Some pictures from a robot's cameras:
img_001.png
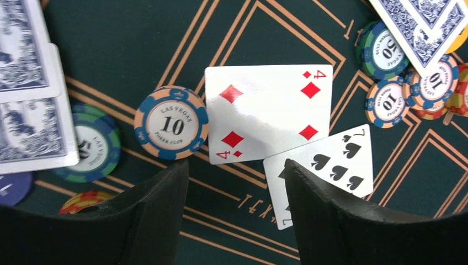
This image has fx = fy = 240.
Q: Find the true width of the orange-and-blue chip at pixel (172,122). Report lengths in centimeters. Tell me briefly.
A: Edge to edge, the orange-and-blue chip at pixel (172,122) spans 3.8cm.
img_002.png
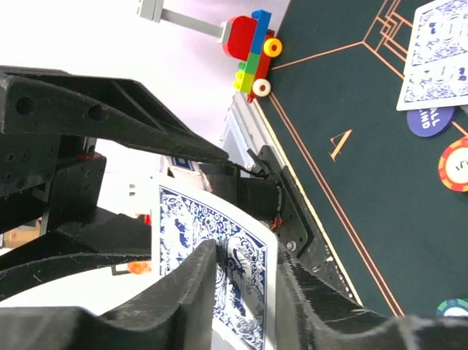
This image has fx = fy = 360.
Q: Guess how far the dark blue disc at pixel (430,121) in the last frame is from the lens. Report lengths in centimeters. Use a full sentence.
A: The camera is separated from the dark blue disc at pixel (430,121) in the last frame by 31.1cm.
